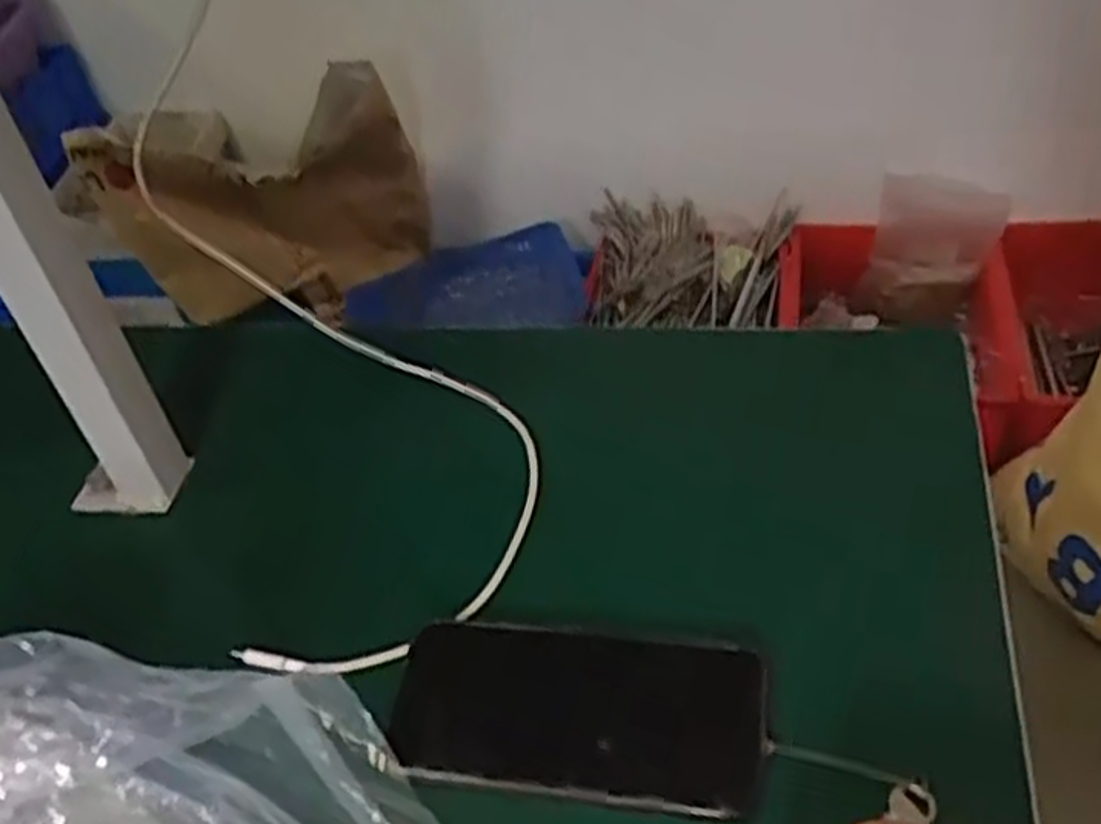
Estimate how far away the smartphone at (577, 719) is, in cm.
44.6
